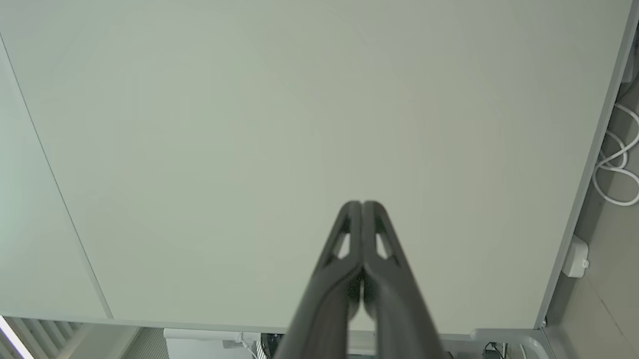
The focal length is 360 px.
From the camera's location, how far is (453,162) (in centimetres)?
71.8

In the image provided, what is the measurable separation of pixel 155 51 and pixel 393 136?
1.499 feet

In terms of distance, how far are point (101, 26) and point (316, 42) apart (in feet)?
1.21

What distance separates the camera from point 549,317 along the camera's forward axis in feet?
3.14

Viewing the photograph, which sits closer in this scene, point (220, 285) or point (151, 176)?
point (151, 176)

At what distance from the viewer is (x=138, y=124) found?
743 millimetres

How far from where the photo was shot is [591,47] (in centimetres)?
58.6

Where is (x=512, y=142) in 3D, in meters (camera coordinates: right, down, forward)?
(0.390, -0.077, 0.682)

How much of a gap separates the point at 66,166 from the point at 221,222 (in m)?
0.33

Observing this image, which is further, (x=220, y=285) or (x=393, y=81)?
(x=220, y=285)

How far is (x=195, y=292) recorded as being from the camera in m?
0.96

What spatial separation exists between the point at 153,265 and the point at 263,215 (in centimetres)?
33.1

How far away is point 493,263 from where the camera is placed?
32.18 inches

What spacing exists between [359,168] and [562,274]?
670mm

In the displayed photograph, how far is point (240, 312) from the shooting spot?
0.98 metres

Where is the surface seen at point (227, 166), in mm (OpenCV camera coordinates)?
(-187, -28, 774)

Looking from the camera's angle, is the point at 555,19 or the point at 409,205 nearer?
the point at 555,19

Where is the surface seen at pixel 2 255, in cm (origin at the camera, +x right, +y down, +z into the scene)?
(-75.8, 18.2, 92.0)

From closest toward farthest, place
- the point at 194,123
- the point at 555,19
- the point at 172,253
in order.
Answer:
the point at 555,19 < the point at 194,123 < the point at 172,253

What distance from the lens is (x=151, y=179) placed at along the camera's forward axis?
0.80 metres

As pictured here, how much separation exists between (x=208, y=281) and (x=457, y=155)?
68.0cm

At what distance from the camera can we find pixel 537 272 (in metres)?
0.81

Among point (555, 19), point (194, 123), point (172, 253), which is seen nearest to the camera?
point (555, 19)
